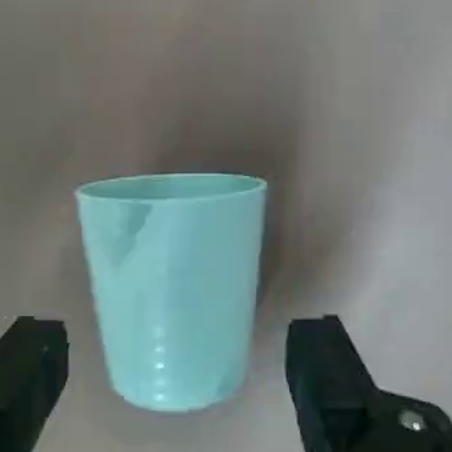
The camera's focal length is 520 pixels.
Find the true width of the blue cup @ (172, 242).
62 millimetres
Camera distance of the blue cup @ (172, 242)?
Close to 177 millimetres.
